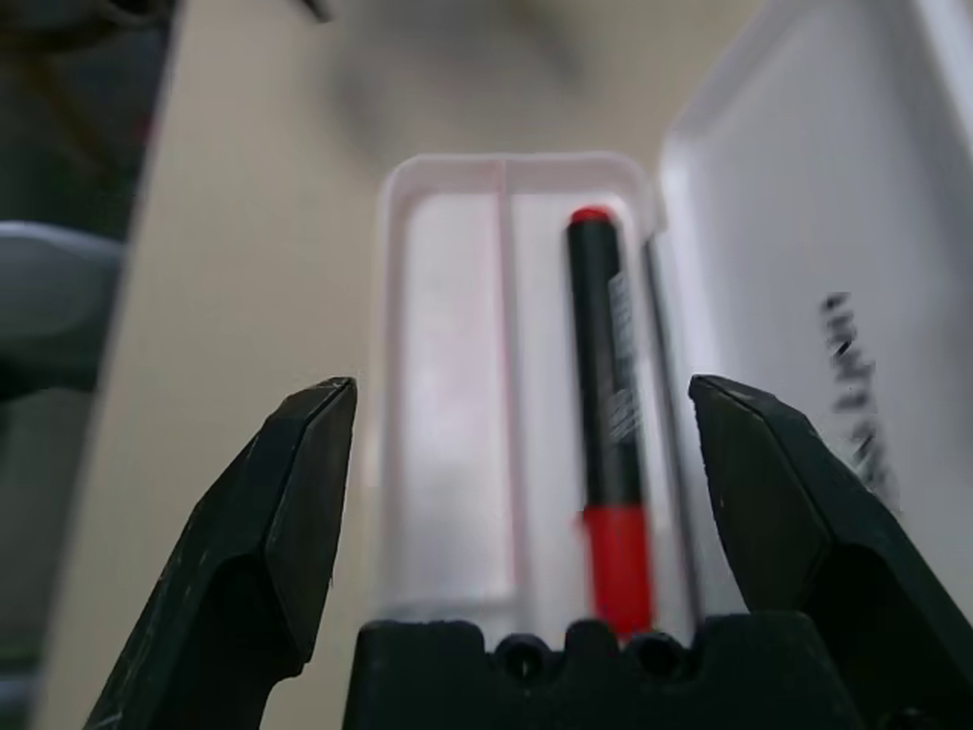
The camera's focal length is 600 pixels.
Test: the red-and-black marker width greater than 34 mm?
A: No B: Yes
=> A
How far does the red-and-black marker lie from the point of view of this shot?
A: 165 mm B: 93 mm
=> A
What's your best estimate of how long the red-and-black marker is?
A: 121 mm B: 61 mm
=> A
